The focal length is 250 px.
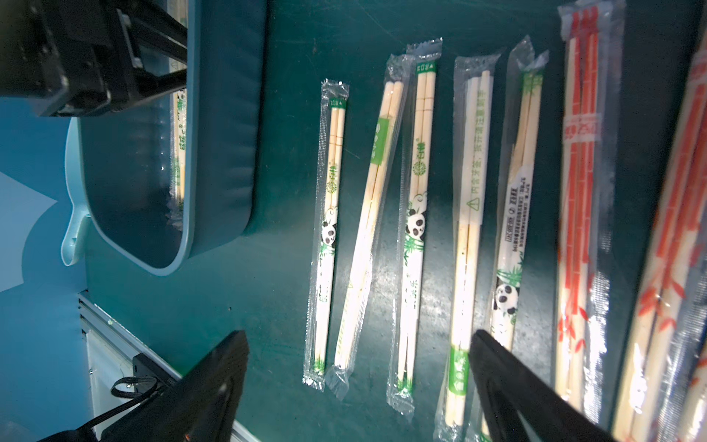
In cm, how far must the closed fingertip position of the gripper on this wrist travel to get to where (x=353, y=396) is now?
13.6

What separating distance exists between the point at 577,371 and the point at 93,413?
0.792m

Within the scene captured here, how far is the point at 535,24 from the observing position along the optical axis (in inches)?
4.80

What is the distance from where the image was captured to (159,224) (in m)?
0.250

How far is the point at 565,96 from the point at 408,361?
0.171 m

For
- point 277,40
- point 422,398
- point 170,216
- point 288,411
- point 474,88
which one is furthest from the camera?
point 170,216

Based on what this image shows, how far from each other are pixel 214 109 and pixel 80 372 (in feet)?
2.161

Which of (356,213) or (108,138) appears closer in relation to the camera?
(356,213)

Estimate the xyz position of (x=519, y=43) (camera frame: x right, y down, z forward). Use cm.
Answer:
(8.4, -8.0, 12.5)

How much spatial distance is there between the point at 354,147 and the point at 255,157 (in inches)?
3.78

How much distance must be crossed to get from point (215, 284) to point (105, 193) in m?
0.134

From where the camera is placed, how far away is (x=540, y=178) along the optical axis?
12.9 centimetres

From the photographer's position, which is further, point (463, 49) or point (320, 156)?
point (320, 156)

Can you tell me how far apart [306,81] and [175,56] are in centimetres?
9.0

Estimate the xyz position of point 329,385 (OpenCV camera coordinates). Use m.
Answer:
(-0.019, 0.136, 0.209)

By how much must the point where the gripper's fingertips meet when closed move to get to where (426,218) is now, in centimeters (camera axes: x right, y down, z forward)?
(4.6, -4.7, 6.2)

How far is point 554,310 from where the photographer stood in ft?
0.441

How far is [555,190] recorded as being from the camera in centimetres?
12.7

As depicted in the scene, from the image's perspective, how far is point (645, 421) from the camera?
4.73 inches

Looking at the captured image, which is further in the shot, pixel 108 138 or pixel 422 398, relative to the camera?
pixel 108 138

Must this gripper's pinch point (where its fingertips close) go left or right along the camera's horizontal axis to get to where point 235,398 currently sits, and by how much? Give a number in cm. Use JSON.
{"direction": "left", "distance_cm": 4.3}

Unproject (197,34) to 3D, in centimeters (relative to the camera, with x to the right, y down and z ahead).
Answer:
(-8.8, -9.4, 14.0)

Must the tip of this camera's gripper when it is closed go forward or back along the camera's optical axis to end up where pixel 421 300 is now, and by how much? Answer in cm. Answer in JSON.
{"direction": "forward", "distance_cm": 7.0}

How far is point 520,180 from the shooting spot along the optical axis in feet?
0.424

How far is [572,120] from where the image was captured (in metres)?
0.118

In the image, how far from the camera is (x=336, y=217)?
186 mm

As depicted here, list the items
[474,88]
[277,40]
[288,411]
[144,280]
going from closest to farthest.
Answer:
[474,88] < [277,40] < [288,411] < [144,280]
